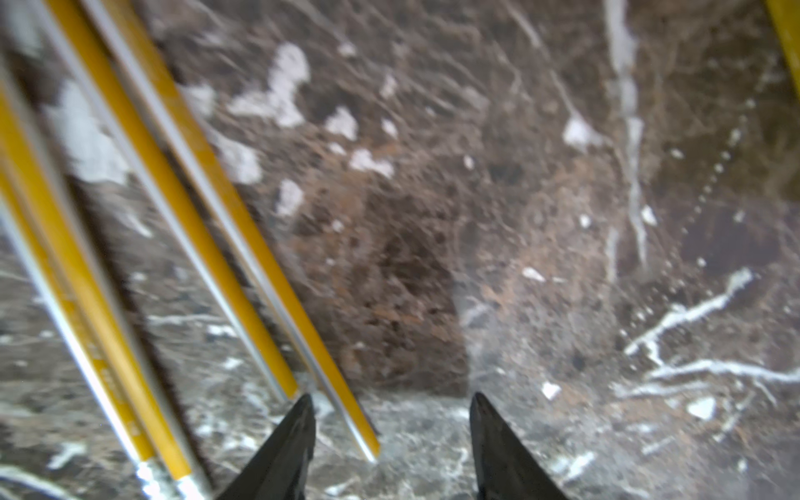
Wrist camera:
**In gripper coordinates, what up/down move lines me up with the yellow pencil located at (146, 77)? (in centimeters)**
Up: 9.2 centimeters.

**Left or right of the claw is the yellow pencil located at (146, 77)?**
Left.

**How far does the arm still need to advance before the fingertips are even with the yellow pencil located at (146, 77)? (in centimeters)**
~0.8 centimeters.

